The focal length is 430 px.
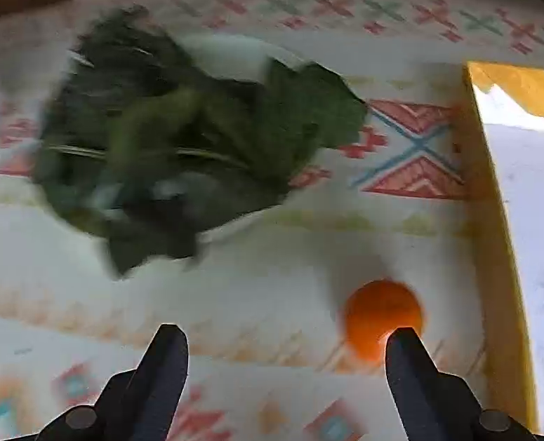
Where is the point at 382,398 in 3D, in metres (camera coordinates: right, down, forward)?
(0.044, 0.072, 0.160)

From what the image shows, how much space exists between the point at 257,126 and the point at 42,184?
0.395ft

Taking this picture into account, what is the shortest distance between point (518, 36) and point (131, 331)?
391mm

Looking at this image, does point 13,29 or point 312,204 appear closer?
point 312,204

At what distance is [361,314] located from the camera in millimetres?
159

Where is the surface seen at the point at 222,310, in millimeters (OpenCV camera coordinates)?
(-22, 40, 189)

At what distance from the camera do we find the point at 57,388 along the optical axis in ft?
0.552

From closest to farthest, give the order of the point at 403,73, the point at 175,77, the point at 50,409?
the point at 50,409, the point at 175,77, the point at 403,73

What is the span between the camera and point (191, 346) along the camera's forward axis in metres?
0.179

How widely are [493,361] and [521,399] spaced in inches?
1.65

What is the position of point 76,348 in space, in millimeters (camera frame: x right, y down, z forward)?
(-91, 59, 180)

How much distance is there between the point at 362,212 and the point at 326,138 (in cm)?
5.2

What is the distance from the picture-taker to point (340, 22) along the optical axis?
336mm

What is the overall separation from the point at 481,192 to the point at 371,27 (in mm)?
202

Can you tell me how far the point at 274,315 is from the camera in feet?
0.609

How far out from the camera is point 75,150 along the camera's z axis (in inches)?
7.83

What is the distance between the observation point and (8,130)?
0.284 metres

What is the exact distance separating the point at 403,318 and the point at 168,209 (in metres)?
0.101

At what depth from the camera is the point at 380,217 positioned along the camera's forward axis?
0.213m

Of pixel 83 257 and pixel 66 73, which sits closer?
pixel 83 257

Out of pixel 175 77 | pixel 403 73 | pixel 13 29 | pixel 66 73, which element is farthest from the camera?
pixel 13 29

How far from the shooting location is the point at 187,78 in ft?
0.649

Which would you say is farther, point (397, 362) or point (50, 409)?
point (50, 409)
